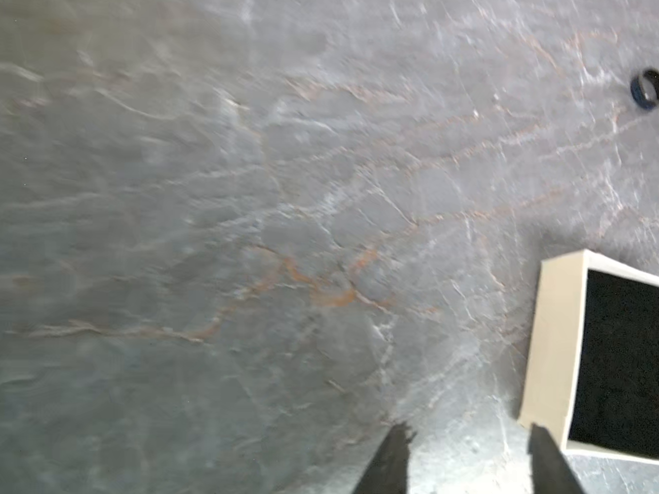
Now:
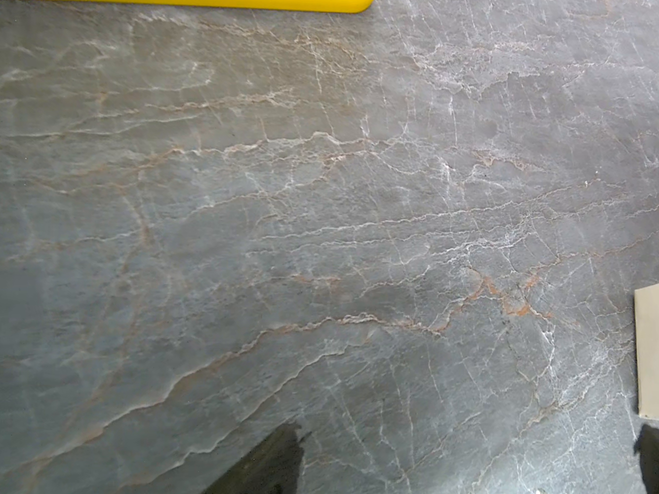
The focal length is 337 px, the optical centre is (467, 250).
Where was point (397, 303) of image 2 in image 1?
[130, 304]
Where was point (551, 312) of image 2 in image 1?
[392, 298]
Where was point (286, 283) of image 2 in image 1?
out of view
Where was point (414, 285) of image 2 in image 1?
[162, 277]
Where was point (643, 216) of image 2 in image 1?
[566, 155]
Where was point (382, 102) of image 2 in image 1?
[121, 11]
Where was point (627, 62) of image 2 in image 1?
out of view
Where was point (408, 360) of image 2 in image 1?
[145, 378]
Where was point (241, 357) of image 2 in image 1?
out of view
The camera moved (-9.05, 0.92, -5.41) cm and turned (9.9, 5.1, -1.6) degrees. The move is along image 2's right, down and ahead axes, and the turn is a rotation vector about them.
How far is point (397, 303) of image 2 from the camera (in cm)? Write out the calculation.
In image 1: (130, 304)
Lens distortion: small
Corrected for the turn = (130, 304) rotated by (-9.9, -5.1, 1.6) degrees = (44, 364)
Disparity in x = 44 - 397 = -353 px
Pixels from centre = 44 - 467 = -423 px
Depth = (focal length * move right - pixels from centre * move ahead) / disparity = (337 * (-9.05) - (-423) * (-5.41)) / (-353) = (-3049.85 - 2288.43) / (-353) = -5338.28 / (-353) = 15.1 cm
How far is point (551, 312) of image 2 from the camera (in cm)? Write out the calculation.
In image 1: (392, 298)
Lens distortion: small
Corrected for the turn = (392, 298) rotated by (-9.9, -5.1, 1.6) degrees = (354, 359)
Disparity in x = 354 - 551 = -197 px
Pixels from centre = 354 - 467 = -113 px
Depth = (focal length * move right - pixels from centre * move ahead) / disparity = (337 * (-9.05) - (-113) * (-5.41)) / (-197) = (-3049.85 - 611.33) / (-197) = -3661.18 / (-197) = 18.6 cm
